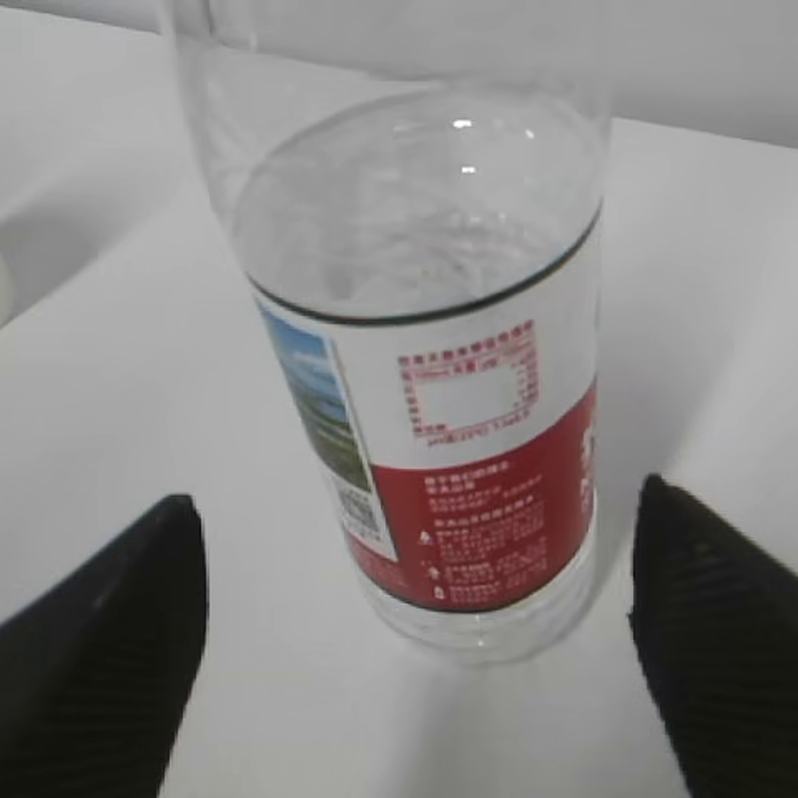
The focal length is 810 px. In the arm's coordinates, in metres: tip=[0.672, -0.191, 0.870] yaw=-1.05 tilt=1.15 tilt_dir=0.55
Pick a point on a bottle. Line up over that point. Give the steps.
Bottle: pixel (423, 368)
Going straight down, the gripper lands at: (445, 752)
Offset right in the image ≈ 0.002 m
Offset up in the image ≈ 0.024 m
Image right, in the arm's axes = (cos(yaw), sin(yaw)) = (cos(-1.05), sin(-1.05)) = (0.498, -0.867)
Image up, in the arm's axes = (-sin(yaw), cos(yaw)) = (0.867, 0.498)
Move = offset right × image right + offset up × image up = 0.002 × (0.498, -0.867) + 0.024 × (0.867, 0.498) = (0.022, 0.010) m
Goal = tip + move = (0.672, -0.191) + (0.022, 0.010) = (0.694, -0.181) m
Distance to move = √(0.022² + 0.010²) = 0.024 m
Already lined up (within 0.02 m)? 0.024 ≥ 0.02, so no
